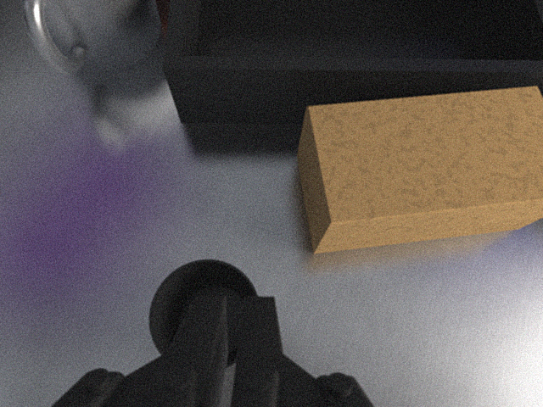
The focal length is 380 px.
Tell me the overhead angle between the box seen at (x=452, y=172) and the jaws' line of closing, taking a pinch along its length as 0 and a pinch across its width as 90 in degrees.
8 deg.
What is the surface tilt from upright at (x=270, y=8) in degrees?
90 deg.
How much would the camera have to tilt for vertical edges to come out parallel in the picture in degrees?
68 deg.
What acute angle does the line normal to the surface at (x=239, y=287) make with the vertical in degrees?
80 deg.
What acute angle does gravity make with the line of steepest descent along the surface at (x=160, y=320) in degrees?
5 deg.
